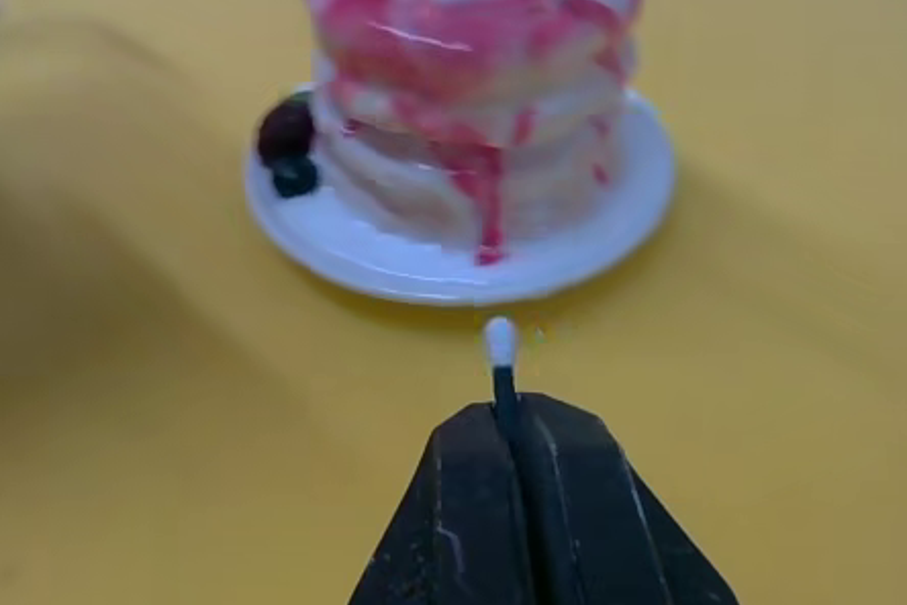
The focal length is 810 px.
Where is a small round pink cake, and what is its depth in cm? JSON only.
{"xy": [470, 88], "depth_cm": 18.4}
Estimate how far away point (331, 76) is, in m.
0.20
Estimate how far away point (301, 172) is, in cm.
22.6
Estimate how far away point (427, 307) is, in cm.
21.3
